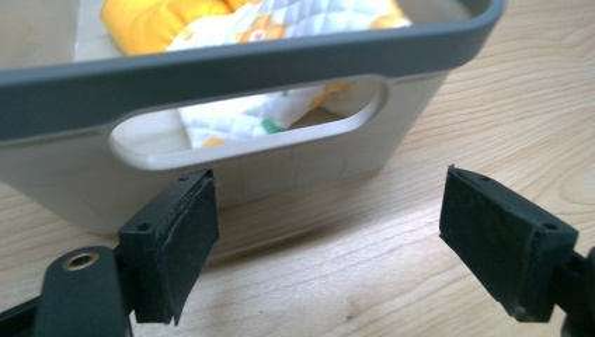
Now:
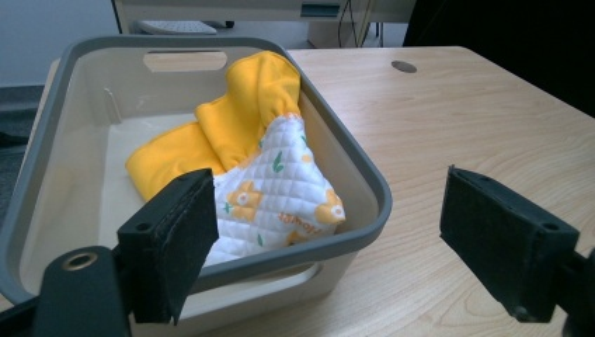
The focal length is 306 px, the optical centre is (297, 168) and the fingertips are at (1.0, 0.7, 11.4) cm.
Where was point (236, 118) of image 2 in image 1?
out of view
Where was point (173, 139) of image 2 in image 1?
out of view
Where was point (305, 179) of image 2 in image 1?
out of view
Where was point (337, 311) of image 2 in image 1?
[389, 192]
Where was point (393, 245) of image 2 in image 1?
[458, 121]
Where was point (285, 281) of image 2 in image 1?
[326, 127]
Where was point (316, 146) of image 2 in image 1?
out of view
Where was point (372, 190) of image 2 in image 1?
[458, 1]
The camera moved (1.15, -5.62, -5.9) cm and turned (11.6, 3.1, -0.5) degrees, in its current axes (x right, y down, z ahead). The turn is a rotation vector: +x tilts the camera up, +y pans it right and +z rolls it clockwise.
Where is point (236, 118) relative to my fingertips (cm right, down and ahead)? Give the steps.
In image 1: out of view, so can't triangulate
Depth by eye ≈ 26.3 cm
Right of the camera = (x − centre x) × depth / focal length = (236 − 297) × 26.3 / 306 = -5.2 cm
Down from the camera = (y − centre y) × depth / focal length = (118 − 168) × 26.3 / 306 = -4.3 cm
From the fingertips = (right, down, depth) − fingertips = (-5.2, -4.3, 26.3) − (1.0, 0.7, 11.4) = (-6.2, -5.0, 14.9) cm
Between the fingers? no
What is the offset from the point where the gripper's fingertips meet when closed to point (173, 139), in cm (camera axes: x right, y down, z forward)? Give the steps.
In image 1: out of view, so can't triangulate
Depth by eye ≈ 27.0 cm
Right of the camera ≈ -11.1 cm
Down from the camera ≈ -2.6 cm
From the fingertips = (right, down, depth) − fingertips = (-11.1, -2.6, 27.0) − (1.0, 0.7, 11.4) = (-12.1, -3.3, 15.6) cm
Between the fingers? no
